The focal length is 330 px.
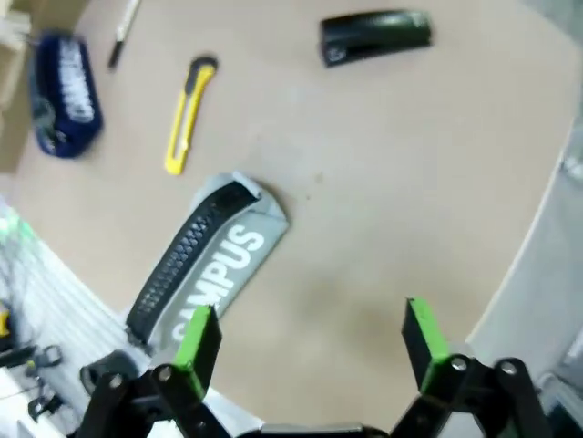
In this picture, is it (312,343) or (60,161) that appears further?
(60,161)

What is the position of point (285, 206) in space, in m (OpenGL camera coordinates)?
(-0.006, 0.020, -0.341)

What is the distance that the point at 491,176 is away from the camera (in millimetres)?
290

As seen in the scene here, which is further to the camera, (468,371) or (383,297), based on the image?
(383,297)

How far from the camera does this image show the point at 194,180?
14.34 inches

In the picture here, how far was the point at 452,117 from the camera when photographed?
296 mm

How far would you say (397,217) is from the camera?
12.40 inches

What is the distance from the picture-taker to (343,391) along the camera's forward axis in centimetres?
33.6

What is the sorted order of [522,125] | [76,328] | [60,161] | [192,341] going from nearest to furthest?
1. [192,341]
2. [522,125]
3. [60,161]
4. [76,328]

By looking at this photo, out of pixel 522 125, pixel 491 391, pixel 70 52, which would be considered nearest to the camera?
pixel 491 391

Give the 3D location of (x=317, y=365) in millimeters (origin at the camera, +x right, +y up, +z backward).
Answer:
(28, -151, -341)

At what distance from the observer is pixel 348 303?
33.0 cm

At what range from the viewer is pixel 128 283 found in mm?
395

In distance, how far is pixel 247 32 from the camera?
0.342 m

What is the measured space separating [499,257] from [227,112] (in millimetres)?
331

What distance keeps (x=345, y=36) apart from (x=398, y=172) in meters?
0.141

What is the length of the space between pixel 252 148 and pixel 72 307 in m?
0.574

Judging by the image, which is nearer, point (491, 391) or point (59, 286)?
point (491, 391)

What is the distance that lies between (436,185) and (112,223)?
39.3 centimetres

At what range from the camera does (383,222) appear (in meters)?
0.318

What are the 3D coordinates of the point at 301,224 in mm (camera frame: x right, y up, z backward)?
(9, 2, -338)

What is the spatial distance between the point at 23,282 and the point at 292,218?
78.3 cm

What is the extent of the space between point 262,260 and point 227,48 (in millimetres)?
249
